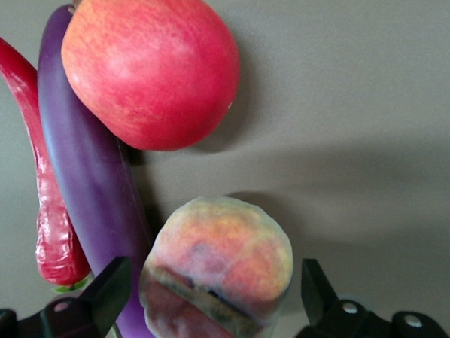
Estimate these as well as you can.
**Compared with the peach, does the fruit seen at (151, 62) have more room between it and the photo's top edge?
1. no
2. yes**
1. no

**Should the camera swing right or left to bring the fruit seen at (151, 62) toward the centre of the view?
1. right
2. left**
2. left

